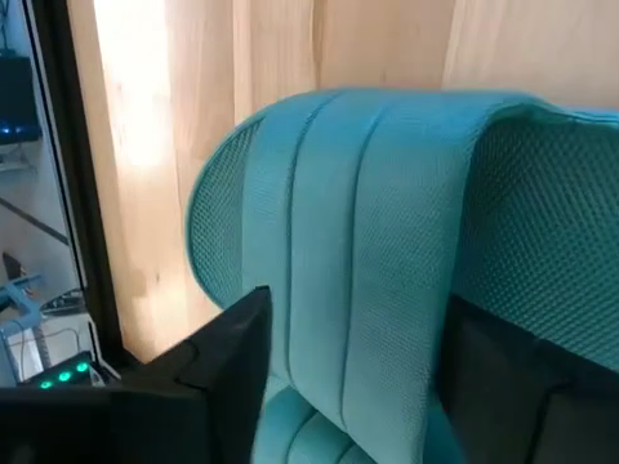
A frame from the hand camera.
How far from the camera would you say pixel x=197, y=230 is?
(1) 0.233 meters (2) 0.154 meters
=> 2
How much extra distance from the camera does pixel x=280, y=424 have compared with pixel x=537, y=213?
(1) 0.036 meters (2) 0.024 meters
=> 1
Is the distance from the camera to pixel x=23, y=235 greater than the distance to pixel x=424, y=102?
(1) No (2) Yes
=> 2
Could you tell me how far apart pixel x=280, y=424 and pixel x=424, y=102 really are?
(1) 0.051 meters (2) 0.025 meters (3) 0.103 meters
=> 3
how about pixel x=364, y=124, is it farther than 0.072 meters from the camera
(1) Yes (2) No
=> 1
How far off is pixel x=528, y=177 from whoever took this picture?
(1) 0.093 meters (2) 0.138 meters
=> 1
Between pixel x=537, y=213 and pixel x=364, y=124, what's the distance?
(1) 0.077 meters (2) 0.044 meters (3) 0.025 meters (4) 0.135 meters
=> 2
